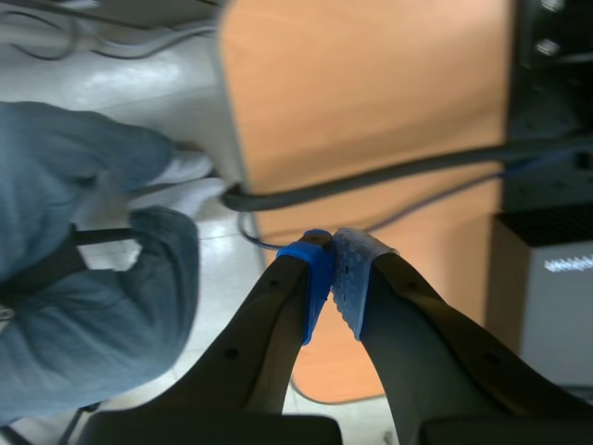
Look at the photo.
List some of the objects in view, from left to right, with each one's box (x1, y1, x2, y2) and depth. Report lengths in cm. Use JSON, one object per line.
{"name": "gray metal box", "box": [486, 205, 593, 388], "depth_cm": 30.3}
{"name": "black metal plate", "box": [501, 0, 593, 211], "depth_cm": 30.3}

